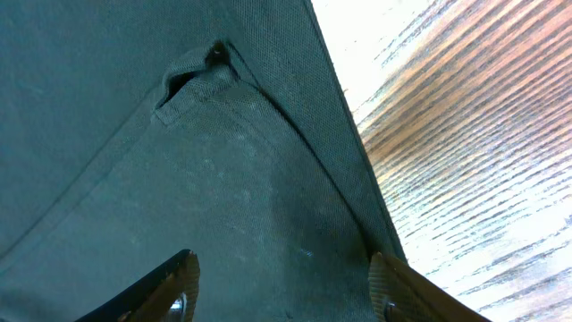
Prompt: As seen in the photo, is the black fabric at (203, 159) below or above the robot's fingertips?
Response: above

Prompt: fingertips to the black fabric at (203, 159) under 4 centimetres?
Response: nope

